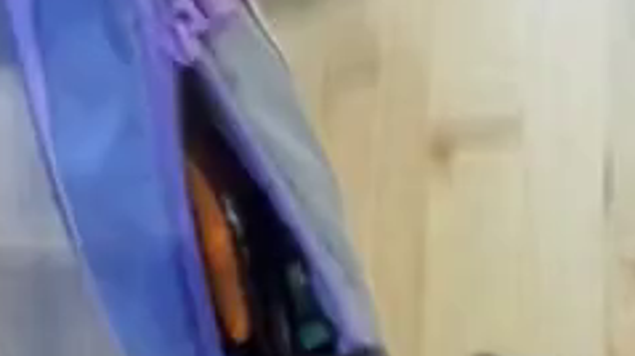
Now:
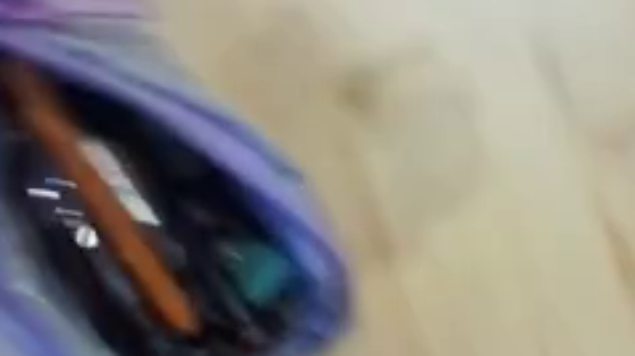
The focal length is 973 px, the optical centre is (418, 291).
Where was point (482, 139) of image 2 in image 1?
[532, 226]
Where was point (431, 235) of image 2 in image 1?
[459, 298]
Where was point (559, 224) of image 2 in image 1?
[567, 325]
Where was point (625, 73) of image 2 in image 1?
out of view
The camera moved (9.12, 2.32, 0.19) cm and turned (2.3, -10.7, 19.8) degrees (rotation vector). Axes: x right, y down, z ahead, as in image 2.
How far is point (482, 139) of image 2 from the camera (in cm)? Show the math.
In image 1: (532, 226)
Lens distortion: small
Without the rotation = (532, 226) rotated by (-2.3, 10.7, -19.8) degrees = (695, 195)
Shift in x = 695 - 482 = 213 px
Pixels from centre = 695 - 418 = 277 px
Depth = (focal length * move right - pixels from centre * move ahead) / shift = (973 * 9.12 - 277 * 0.19) / 213 = (8873.76 - 52.63) / 213 = 8821.13 / 213 = 41.4 cm
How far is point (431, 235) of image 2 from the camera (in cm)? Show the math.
In image 1: (459, 298)
Lens distortion: small
Without the rotation = (459, 298) rotated by (-2.3, 10.7, -19.8) degrees = (648, 291)
Shift in x = 648 - 431 = 217 px
Pixels from centre = 648 - 418 = 230 px
Depth = (focal length * move right - pixels from centre * move ahead) / shift = (973 * 9.12 - 230 * 0.19) / 217 = (8873.76 - 43.7) / 217 = 8830.06 / 217 = 40.7 cm
